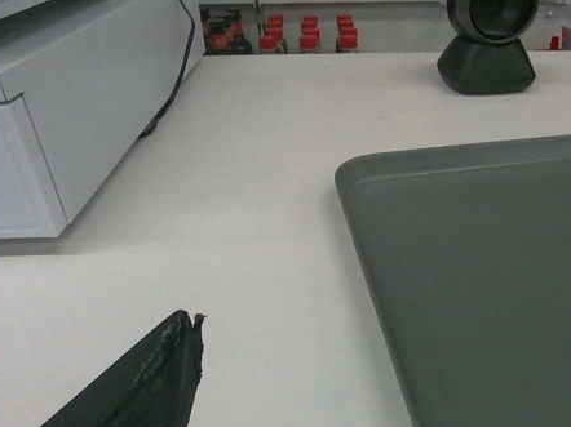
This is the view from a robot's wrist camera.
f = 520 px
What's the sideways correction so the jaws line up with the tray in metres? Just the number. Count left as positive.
-0.080
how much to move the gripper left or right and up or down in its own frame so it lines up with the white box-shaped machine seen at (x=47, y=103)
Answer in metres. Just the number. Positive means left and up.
(0.185, -0.030)
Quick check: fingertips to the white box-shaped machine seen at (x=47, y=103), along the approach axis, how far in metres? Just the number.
0.207
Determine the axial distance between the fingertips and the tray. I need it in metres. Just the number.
0.161
